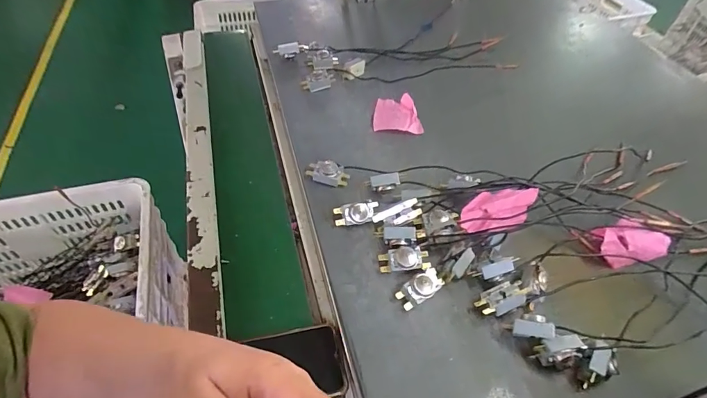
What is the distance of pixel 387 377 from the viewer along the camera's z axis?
39.4 centimetres

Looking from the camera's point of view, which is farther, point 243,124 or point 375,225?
point 243,124

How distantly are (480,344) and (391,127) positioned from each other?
35.7 centimetres

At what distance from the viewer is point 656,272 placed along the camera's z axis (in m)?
0.447

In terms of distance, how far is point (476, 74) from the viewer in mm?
693

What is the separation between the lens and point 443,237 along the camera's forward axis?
1.550ft

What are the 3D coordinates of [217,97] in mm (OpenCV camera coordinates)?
(-259, -192, 749)

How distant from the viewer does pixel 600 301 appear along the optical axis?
0.452m

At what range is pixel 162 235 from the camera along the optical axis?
82.1cm

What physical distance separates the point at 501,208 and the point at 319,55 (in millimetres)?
441

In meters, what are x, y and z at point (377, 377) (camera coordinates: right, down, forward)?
(0.024, 0.179, 0.395)

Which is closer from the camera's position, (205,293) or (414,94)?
(205,293)

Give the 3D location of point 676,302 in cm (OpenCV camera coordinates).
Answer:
(36.3, 11.7, 45.7)

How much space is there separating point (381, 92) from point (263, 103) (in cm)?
21.3

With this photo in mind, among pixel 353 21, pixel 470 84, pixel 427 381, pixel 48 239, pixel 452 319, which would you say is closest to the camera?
pixel 427 381

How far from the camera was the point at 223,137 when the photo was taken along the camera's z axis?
70.1 cm

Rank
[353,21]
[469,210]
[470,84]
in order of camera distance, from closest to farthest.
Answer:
[469,210], [470,84], [353,21]

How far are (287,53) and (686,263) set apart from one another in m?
0.676

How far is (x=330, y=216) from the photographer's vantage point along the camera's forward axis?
0.508m

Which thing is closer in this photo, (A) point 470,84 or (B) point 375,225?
(B) point 375,225

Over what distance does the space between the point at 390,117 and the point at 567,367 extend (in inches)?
16.80

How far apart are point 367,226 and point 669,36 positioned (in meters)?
2.095

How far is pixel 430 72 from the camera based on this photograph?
28.74 inches
